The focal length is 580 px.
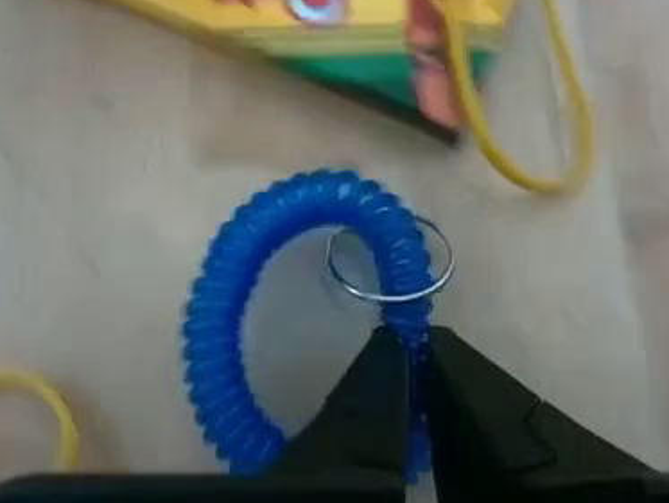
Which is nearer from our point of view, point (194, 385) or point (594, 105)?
point (194, 385)

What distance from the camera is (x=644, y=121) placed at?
12.8cm

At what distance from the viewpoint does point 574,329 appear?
0.12 metres

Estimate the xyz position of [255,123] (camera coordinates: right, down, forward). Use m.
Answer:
(-0.016, -0.026, 0.120)

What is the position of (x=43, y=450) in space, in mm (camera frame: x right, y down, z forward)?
(-50, 34, 102)

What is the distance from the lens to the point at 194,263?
11.2cm

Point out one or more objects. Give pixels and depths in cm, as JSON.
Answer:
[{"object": "ribbed blue coil", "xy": [234, 315], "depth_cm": 9.9}]

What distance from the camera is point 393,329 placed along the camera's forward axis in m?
0.10

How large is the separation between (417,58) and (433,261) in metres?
0.04

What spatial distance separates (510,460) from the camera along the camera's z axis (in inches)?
2.39

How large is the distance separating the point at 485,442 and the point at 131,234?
0.250 feet

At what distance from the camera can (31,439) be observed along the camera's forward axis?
10.2cm

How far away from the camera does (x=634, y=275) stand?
4.70 inches

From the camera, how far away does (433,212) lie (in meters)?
0.12

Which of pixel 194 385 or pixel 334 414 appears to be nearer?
pixel 334 414

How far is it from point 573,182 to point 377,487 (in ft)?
0.34

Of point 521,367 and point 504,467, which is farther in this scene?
point 521,367
